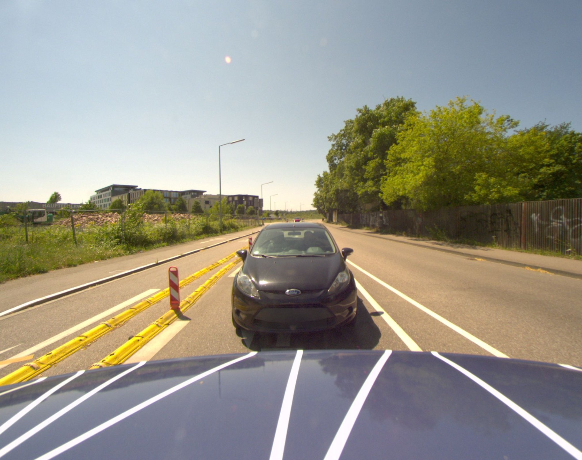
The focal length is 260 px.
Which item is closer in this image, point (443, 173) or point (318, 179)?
point (443, 173)

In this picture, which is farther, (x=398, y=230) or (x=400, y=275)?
(x=398, y=230)

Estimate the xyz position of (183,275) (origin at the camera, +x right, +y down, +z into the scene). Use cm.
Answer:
(-326, 136, 817)

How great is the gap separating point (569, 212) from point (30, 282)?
55.5ft

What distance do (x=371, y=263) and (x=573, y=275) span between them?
17.7 feet

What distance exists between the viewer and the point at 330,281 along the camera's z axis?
3371 mm

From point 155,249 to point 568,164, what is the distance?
70.6 meters

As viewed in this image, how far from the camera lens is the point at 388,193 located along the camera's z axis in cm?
1736

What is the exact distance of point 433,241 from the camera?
15.7m

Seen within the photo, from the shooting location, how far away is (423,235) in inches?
712

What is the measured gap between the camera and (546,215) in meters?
9.58

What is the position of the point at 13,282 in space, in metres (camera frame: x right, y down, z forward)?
(-7.13, 1.34, 7.09)

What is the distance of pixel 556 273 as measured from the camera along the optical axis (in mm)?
7161

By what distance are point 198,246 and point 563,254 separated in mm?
16645

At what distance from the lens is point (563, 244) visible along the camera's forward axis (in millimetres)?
9007

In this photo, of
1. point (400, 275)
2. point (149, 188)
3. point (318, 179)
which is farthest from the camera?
point (149, 188)

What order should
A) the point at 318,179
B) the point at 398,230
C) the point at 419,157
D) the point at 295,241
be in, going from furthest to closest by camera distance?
the point at 318,179, the point at 398,230, the point at 419,157, the point at 295,241

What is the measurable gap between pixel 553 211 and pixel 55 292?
15.6 metres

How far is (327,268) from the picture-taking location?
12.3 feet

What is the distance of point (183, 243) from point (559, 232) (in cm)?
1809

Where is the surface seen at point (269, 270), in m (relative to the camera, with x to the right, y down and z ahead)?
(-0.29, 0.56, 3.67)

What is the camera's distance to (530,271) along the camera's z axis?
7737mm

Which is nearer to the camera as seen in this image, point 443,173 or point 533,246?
point 533,246
